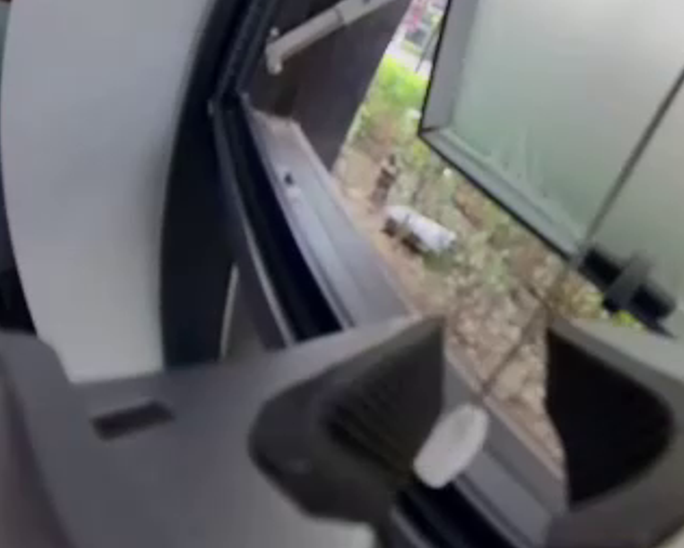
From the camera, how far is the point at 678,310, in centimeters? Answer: Approx. 23.2cm
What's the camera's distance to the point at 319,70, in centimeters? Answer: Approx. 41.6cm
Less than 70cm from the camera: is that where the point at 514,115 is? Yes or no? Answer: Yes
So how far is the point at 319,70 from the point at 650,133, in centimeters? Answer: Approx. 43.4cm
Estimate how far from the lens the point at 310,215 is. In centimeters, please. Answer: Approx. 29.4cm
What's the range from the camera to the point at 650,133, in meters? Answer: Approx. 0.200m
